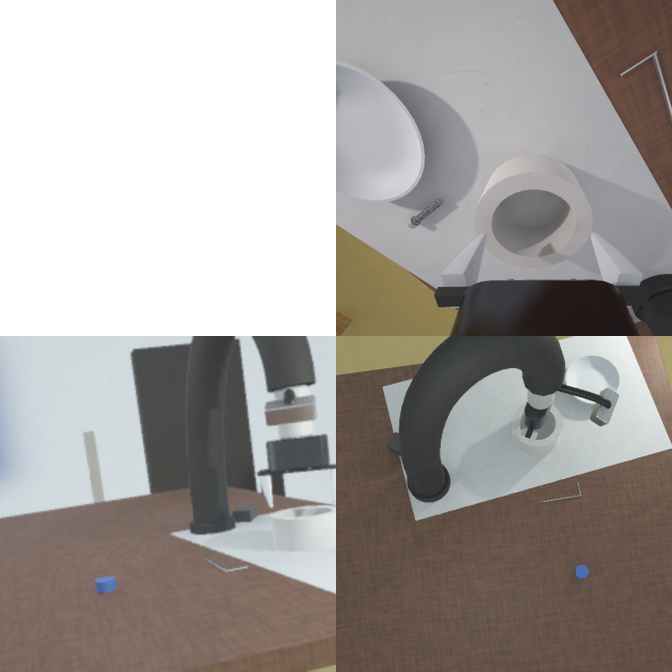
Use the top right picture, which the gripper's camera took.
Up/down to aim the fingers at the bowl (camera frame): up
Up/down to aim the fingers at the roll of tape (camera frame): down
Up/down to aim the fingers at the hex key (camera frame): up
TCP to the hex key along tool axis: 0.058 m
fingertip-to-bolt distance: 0.135 m
